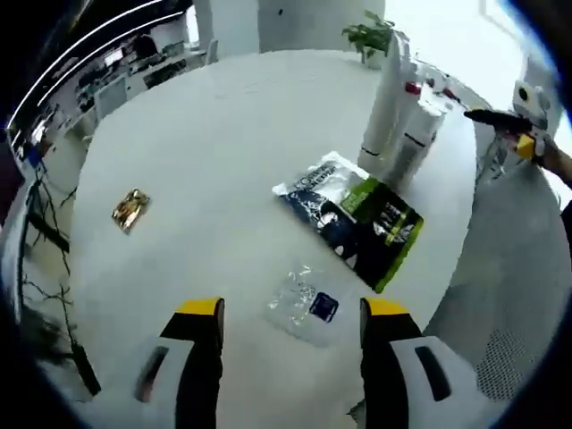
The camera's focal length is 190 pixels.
Prompt: Point (398,102) vs point (360,142), which is nearer the lens? Tell me briefly.
Response: Point (398,102), I think.

Prompt: I want to know how far point (127,197) is from the camera. Tell me briefly.
Response: Approximately 20.8 centimeters.

Prompt: Measure point (224,267) to point (236,169), straight line. Tell me briefly.
Response: About 13.1 centimeters.

Prompt: does point (388,272) exceed 7 centimeters in distance from the camera
Return a boolean.
Response: true

Prompt: Are the camera and point (278,123) separated by more than 50 centimeters? Return a boolean.
Response: false

Prompt: Can you tell how far point (224,267) is from the camera? Tell me briefly.
Response: 16.8 centimeters from the camera.

Prompt: How far is point (236,169) from me, looking through this camera? Tell me briefly.
Response: 23.9 centimeters, roughly.

